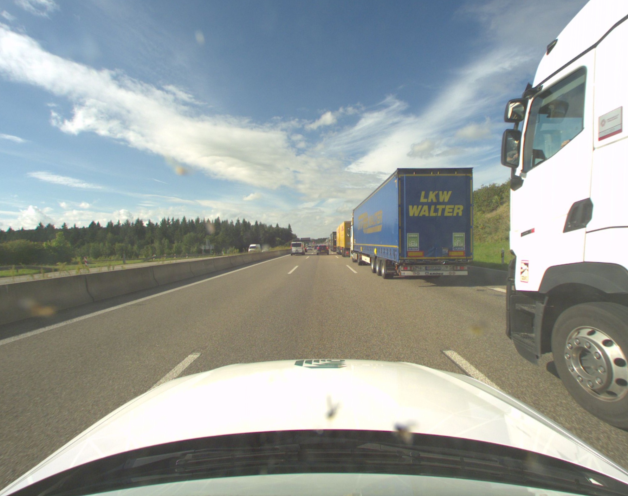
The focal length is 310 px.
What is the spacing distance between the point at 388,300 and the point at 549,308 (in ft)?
16.2

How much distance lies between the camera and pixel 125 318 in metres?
6.77

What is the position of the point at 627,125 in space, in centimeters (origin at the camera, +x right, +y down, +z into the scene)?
(233, -90, 225)

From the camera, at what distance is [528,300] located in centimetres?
359

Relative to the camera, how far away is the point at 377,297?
872 centimetres

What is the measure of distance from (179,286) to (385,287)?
26.1ft

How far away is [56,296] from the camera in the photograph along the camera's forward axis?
26.1 ft

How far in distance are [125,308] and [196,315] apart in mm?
2628

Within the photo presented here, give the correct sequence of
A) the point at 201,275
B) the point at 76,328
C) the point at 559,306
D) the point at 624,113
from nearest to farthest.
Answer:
the point at 624,113 < the point at 559,306 < the point at 76,328 < the point at 201,275

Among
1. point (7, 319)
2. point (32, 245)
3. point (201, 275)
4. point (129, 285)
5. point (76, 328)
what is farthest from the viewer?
point (32, 245)

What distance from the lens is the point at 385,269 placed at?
13342mm

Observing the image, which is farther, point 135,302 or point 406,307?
point 135,302

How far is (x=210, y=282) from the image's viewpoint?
13.5 m

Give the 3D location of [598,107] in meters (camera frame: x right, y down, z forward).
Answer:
(2.36, -1.15, 2.51)

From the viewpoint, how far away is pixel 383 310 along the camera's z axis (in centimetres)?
701

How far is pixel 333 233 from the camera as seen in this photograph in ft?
197

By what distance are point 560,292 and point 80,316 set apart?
30.2ft

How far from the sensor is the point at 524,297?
3.63m

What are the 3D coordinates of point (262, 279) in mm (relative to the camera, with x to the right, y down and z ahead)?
(-2354, 1414, 14144)

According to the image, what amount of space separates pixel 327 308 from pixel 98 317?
535cm

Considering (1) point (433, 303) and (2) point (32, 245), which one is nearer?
(1) point (433, 303)

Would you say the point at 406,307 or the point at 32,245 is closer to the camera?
the point at 406,307

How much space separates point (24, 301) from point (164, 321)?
11.8ft
